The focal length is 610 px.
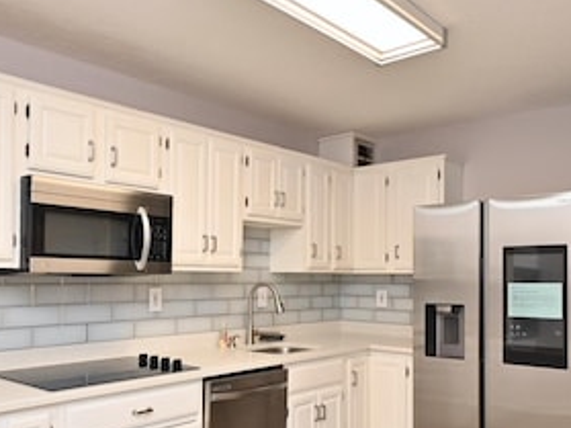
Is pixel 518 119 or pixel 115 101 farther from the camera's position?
pixel 518 119

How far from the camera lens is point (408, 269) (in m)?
4.40

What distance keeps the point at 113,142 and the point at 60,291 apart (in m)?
0.81

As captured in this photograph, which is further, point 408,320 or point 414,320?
point 408,320

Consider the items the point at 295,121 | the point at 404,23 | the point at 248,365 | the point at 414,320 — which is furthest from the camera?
the point at 295,121

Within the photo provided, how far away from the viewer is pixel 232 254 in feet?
11.6

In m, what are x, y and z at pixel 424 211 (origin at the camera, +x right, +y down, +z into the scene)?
(0.82, 0.00, 3.80)

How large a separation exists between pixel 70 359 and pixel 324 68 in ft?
6.67

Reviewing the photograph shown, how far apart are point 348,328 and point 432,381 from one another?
1336 millimetres

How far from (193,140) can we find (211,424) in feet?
4.96

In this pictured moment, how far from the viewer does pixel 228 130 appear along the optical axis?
4.11 metres

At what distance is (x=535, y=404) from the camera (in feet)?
10.9

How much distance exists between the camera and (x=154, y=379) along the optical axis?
8.62ft

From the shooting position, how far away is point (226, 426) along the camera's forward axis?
2.97 meters

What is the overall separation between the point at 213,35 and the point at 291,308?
7.51ft

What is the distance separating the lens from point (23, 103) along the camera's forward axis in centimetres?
253

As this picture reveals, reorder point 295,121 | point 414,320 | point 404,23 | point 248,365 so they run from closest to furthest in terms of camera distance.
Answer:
point 404,23 < point 248,365 < point 414,320 < point 295,121

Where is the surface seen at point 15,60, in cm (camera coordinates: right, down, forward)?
(-132, -74, 287)

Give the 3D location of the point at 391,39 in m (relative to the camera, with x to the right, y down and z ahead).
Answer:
(0.45, -0.76, 2.81)

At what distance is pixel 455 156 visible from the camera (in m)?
4.55

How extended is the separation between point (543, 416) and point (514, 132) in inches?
76.2

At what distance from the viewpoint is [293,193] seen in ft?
13.4

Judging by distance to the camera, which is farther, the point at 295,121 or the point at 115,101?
the point at 295,121
